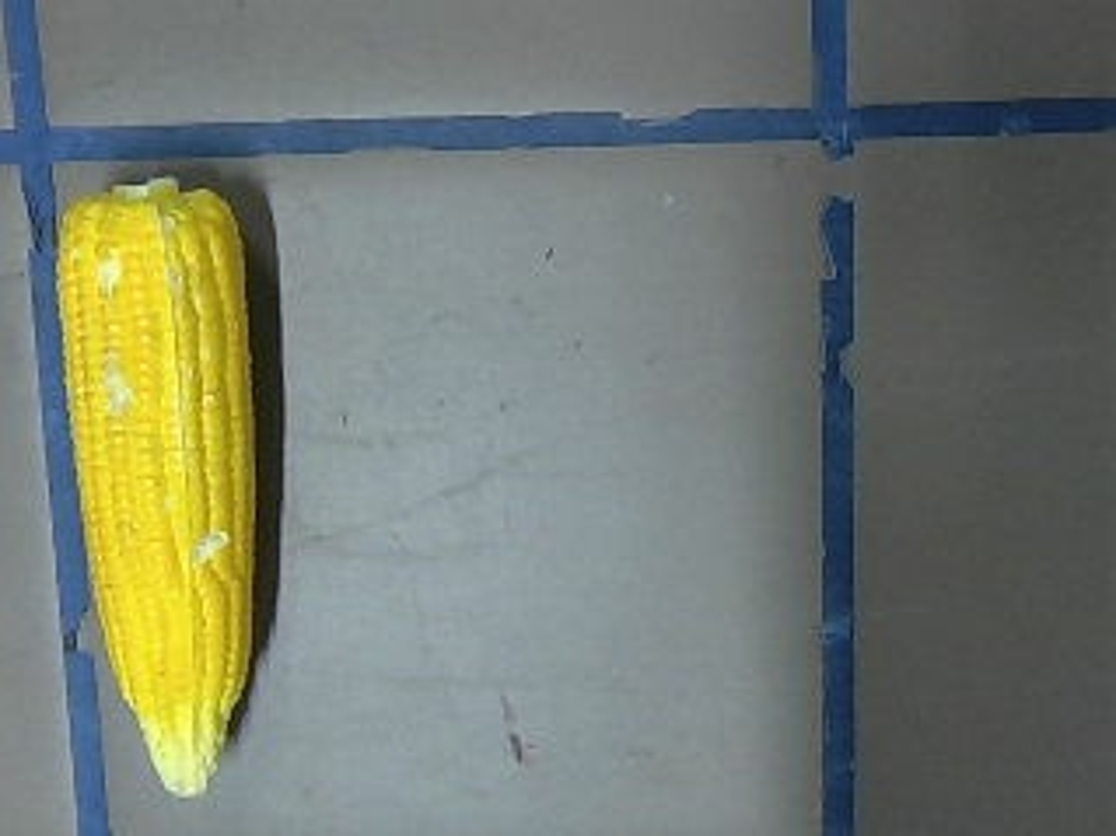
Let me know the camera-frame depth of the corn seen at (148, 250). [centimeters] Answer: Looks like 44.6 centimeters.
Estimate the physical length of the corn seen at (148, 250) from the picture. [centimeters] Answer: Maybe 18.4 centimeters.
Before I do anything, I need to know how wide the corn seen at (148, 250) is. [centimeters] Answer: Something like 4.8 centimeters.
